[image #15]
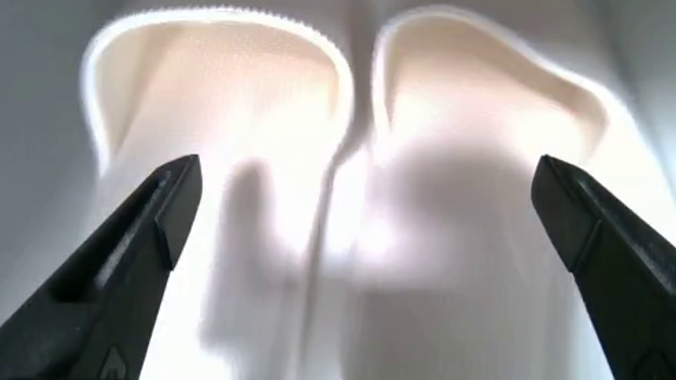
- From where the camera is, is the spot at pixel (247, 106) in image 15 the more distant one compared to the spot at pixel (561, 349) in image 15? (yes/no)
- yes
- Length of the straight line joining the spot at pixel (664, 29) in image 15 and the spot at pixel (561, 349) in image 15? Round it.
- about 16 cm
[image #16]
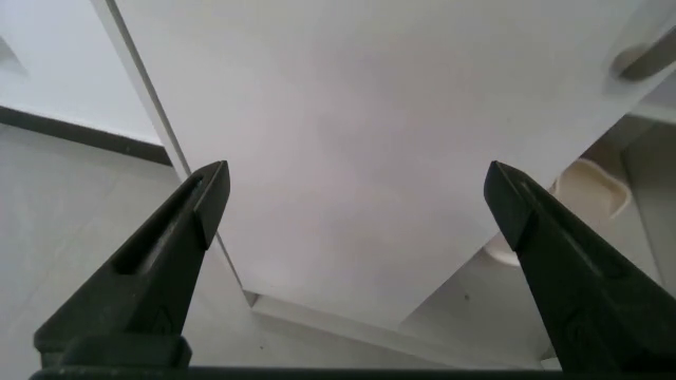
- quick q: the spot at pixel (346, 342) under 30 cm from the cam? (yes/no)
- no
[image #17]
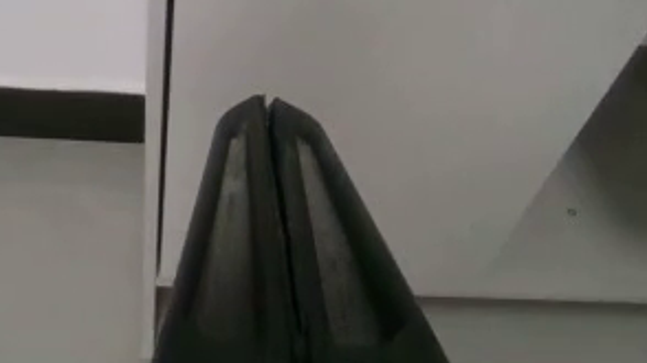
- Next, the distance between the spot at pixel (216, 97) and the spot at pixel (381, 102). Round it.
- about 8 cm
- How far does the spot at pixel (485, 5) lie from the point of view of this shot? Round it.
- about 33 cm
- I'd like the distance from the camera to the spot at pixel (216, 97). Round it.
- about 35 cm
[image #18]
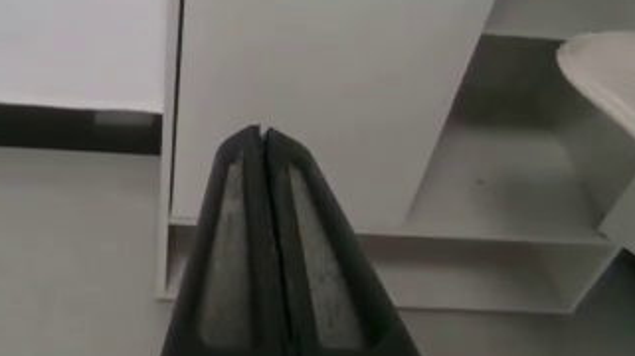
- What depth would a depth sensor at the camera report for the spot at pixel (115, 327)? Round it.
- about 64 cm
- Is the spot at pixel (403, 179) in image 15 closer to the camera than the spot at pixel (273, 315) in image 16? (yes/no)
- yes
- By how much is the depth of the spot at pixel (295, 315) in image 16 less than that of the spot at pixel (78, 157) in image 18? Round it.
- 14 cm
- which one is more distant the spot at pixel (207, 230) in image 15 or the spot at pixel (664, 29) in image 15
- the spot at pixel (664, 29) in image 15
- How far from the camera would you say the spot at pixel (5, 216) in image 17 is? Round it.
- about 61 cm
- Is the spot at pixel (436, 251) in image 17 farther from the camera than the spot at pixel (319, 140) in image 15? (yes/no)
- yes
